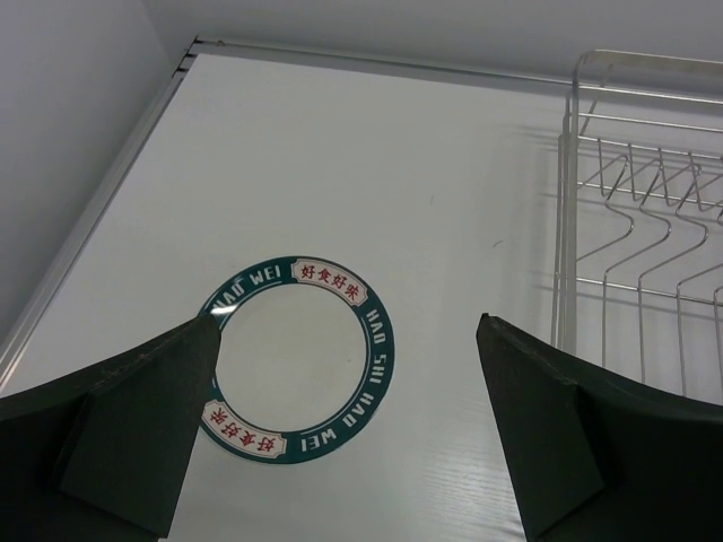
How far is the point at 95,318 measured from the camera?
407mm

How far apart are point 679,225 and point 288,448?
0.426 m

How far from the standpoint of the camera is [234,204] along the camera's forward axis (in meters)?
0.465

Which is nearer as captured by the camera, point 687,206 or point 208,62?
point 687,206

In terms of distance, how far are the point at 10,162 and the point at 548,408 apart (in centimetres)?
58.6

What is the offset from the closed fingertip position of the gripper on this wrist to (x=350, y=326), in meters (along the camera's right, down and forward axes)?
(-0.006, 0.030, 0.241)

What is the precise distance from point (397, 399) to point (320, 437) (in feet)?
0.225

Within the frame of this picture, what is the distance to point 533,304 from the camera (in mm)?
400

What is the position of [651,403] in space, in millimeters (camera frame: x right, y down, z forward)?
(48, 22, 73)

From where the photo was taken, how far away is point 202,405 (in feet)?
0.447

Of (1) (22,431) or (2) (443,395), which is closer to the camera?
(1) (22,431)

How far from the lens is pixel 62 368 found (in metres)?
0.385

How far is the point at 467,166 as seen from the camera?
18.88 inches

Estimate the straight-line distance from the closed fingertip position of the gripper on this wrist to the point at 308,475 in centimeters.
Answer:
23.6

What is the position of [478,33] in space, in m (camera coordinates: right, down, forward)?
(0.142, -0.299, 0.551)

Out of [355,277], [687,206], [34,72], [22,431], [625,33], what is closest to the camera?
[22,431]

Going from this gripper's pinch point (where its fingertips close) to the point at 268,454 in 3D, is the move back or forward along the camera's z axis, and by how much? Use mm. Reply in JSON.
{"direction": "forward", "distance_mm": 191}

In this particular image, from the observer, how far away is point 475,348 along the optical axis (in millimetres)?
381

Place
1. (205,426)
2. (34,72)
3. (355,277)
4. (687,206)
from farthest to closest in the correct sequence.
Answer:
1. (34,72)
2. (687,206)
3. (355,277)
4. (205,426)

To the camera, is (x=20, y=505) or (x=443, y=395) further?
(x=443, y=395)

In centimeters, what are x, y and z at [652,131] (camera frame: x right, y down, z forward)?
(32.6, -15.9, 49.7)

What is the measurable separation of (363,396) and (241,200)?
24.5cm

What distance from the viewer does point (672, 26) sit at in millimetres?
498

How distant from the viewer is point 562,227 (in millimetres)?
437

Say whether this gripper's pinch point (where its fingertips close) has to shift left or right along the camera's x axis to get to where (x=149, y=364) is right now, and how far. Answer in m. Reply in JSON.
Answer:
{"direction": "left", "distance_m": 0.044}

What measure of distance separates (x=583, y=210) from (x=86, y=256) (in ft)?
1.659

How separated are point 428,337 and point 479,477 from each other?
0.383ft
